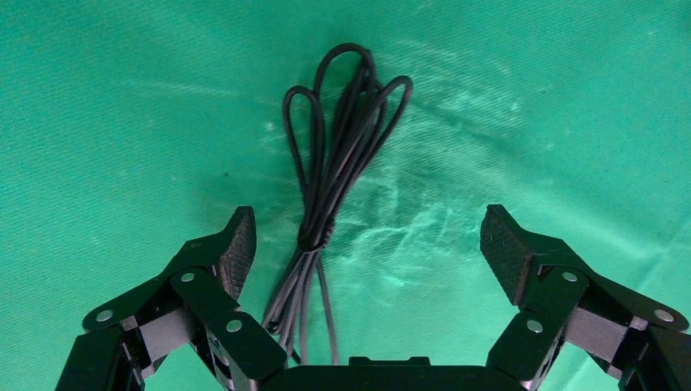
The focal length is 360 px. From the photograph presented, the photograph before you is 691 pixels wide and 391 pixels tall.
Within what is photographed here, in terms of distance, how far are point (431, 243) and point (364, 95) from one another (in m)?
0.083

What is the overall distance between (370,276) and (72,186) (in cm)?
13.8

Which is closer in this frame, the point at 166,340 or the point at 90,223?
the point at 166,340

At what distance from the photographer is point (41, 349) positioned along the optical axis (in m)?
0.163

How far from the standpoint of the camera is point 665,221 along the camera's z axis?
0.710 feet

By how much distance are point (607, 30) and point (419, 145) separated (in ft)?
0.341

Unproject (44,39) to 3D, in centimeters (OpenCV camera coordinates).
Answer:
(-10.8, -5.7, 12.6)

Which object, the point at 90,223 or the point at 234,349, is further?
the point at 90,223

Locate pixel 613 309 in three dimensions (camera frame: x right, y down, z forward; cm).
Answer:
(7.1, 3.0, 9.4)

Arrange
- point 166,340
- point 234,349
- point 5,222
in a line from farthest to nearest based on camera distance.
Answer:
1. point 5,222
2. point 166,340
3. point 234,349

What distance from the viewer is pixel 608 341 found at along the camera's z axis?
9.5 cm

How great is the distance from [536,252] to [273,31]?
0.408 feet

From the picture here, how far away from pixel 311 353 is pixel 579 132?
0.186 meters

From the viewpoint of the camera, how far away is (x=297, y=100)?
0.498 feet

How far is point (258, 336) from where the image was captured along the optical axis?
0.258ft

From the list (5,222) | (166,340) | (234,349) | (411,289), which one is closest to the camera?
(234,349)

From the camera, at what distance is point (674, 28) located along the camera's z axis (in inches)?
6.82

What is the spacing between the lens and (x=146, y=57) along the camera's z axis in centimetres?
13.3

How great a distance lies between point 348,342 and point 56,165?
6.31 inches

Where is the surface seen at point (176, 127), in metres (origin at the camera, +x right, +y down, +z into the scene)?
(-0.069, -0.029, 0.143)

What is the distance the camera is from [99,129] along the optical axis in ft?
0.450

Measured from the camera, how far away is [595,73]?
0.172 meters

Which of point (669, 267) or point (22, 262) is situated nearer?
point (22, 262)
